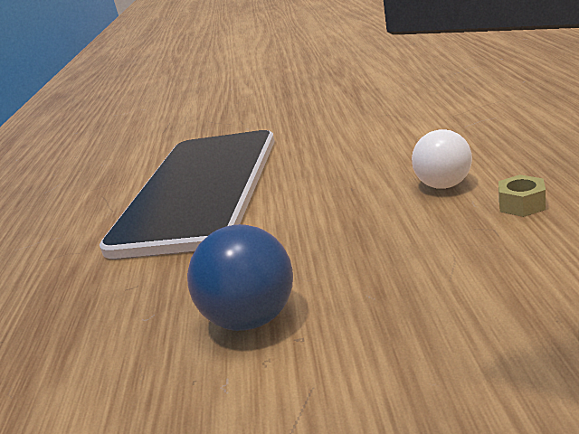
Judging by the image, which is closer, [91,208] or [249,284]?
[249,284]

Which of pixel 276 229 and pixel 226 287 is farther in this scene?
pixel 276 229

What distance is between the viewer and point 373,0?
2.717 feet

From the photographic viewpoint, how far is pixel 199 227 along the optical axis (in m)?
0.31

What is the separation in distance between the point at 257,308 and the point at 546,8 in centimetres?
13.7

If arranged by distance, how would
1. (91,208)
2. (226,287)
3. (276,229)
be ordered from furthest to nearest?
(91,208)
(276,229)
(226,287)

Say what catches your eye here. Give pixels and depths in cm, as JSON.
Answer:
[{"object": "phone", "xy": [191, 196], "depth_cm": 34.1}, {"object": "nut", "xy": [522, 200], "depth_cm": 26.9}]

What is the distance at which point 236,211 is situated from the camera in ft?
1.04

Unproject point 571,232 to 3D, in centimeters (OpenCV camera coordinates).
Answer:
(11.6, 0.7, 25.5)

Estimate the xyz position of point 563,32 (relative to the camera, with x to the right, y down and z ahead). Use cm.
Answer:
(23.0, -15.5, 52.1)

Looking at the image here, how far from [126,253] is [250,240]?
0.353 ft

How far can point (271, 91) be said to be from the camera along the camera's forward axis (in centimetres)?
52.8

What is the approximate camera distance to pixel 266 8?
37.03 inches

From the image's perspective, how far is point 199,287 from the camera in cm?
22.0

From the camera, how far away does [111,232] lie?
320 millimetres

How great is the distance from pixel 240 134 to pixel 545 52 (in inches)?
9.79

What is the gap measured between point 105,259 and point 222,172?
88 mm

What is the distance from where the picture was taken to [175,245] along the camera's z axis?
11.79 inches
